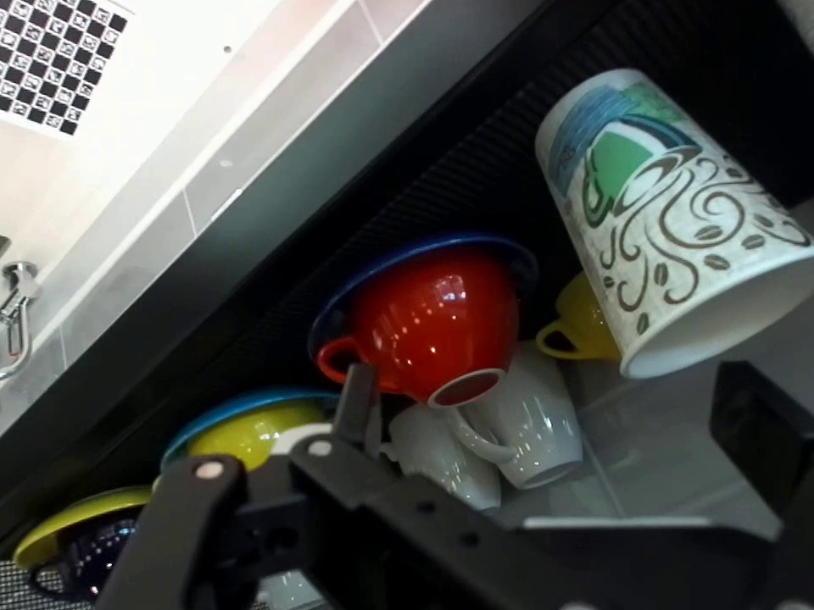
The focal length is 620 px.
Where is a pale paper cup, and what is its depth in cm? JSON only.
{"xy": [674, 220], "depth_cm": 21.8}
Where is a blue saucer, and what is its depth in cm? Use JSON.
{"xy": [337, 303], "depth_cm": 30.8}
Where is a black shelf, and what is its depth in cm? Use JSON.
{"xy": [470, 161], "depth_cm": 27.9}
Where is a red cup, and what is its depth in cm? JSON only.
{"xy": [436, 321], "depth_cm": 31.0}
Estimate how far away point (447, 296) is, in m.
0.31
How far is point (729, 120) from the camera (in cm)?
33.7
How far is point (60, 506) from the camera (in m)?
0.42
